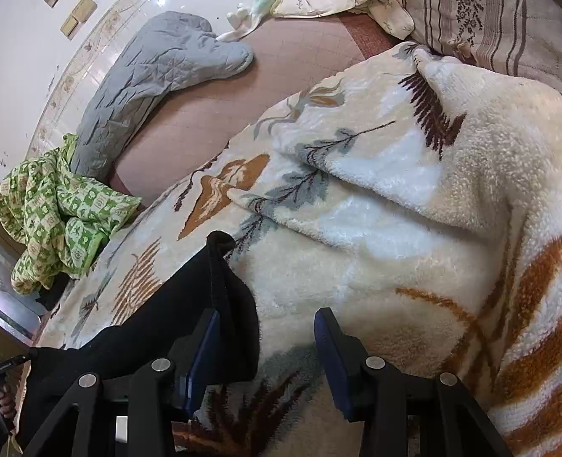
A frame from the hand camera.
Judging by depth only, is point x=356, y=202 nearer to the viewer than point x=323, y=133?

Yes

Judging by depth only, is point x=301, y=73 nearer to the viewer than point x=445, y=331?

No

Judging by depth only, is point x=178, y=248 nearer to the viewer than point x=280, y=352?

No

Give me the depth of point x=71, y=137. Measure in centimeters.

About 61.0 cm

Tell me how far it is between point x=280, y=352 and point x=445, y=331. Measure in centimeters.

About 7.9 cm

